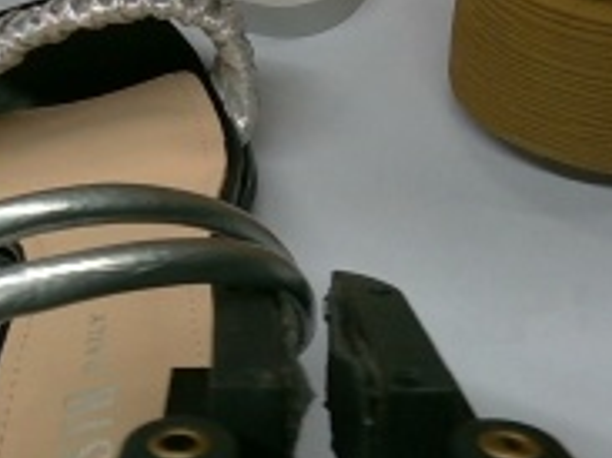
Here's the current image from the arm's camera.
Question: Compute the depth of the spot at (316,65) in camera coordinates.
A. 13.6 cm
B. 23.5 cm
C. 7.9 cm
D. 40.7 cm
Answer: B

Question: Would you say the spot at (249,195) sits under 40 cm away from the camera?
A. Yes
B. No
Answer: A

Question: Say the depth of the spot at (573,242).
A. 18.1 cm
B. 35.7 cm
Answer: A

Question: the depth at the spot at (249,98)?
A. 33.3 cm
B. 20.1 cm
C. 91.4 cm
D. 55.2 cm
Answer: B

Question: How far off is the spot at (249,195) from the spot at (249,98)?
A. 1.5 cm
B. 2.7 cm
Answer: B

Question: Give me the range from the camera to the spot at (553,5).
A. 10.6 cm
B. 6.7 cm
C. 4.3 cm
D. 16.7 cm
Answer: D

